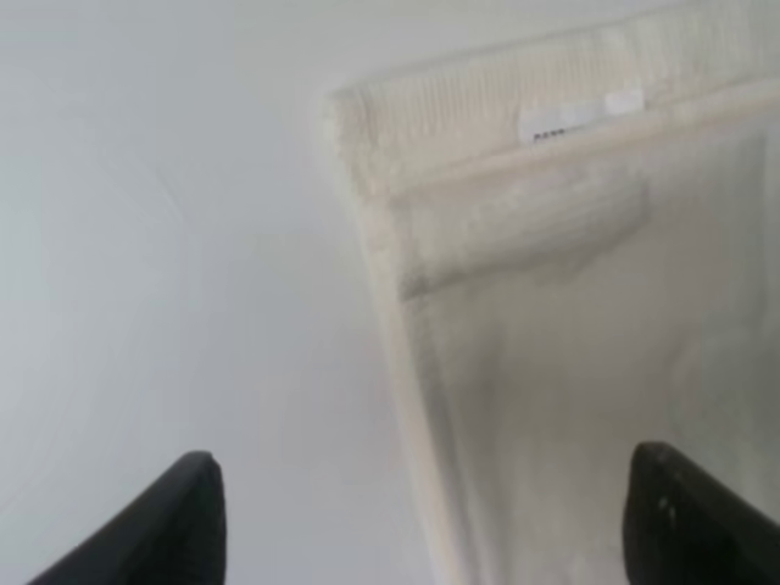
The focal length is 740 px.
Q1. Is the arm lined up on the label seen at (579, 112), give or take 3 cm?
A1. No

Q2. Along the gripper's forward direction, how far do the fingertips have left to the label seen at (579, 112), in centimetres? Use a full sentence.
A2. Ignoring sideways offset, the label seen at (579, 112) is ahead of the fingertips along the approach axis by 6.9 cm.

